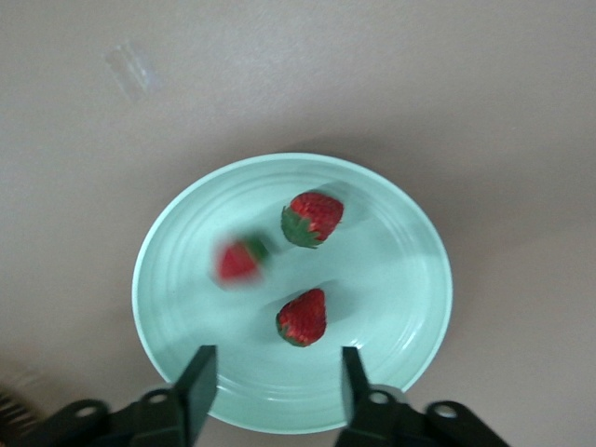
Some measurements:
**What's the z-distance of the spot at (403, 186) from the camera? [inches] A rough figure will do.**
9 inches.

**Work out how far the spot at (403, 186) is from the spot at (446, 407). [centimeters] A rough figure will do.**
15 centimeters.

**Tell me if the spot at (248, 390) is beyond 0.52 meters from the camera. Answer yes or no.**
No.

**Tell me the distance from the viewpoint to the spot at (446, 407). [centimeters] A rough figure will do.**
11 centimeters.

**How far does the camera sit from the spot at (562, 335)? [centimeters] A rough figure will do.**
27 centimeters.

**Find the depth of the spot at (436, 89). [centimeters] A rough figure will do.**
21 centimeters.

